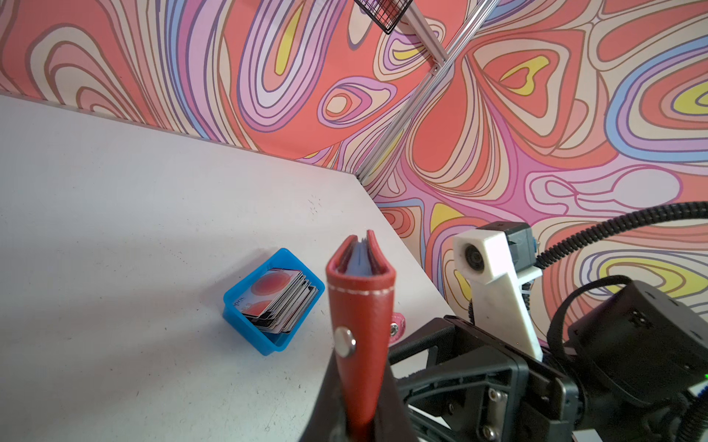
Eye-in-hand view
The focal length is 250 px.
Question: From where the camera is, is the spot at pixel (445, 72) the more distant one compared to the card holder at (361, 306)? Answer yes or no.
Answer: Yes.

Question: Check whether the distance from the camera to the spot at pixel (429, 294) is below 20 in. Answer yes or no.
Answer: No.

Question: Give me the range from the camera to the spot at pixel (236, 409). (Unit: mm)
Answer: About 265 mm.

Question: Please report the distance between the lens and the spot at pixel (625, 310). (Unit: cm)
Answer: Depth: 16.7 cm.

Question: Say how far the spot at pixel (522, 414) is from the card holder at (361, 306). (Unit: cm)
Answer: Just about 15.9 cm.

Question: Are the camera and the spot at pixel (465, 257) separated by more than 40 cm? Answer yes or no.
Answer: No.

